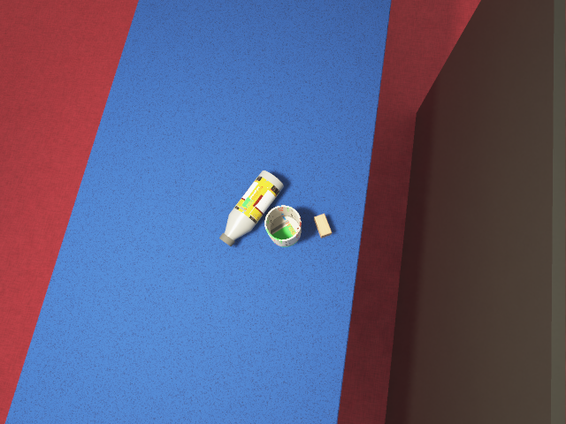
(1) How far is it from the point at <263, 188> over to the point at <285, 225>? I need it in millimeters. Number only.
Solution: 89
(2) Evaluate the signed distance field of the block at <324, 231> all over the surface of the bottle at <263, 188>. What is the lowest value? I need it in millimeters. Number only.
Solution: 87
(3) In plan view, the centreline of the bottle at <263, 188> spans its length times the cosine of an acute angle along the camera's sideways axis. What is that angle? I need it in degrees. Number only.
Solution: 54
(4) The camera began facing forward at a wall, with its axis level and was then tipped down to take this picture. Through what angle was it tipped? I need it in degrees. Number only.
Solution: 76
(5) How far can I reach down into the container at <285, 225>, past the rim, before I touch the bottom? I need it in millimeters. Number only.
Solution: 74
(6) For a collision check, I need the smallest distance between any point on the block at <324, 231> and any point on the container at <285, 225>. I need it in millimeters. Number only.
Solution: 31
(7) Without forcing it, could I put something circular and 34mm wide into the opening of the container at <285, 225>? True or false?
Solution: True
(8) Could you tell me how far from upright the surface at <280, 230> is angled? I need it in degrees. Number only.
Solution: 90
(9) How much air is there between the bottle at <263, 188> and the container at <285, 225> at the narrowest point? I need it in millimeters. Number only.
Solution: 20
